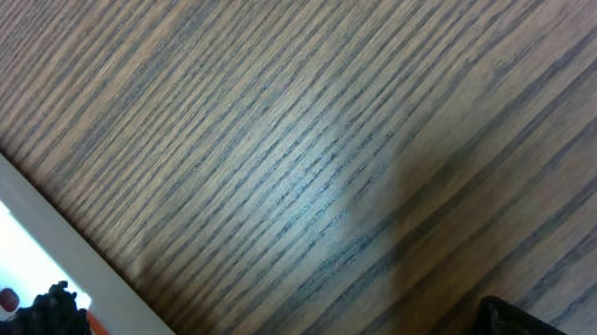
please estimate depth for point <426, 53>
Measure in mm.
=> Approximately 108 mm.
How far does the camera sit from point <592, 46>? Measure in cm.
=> I'd say 9.9 cm.
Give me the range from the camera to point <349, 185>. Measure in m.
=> Close to 0.110 m.
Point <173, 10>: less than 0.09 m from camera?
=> No.
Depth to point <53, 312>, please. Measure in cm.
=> About 7.9 cm from the camera.
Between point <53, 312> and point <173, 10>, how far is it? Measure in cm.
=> Around 9.5 cm.
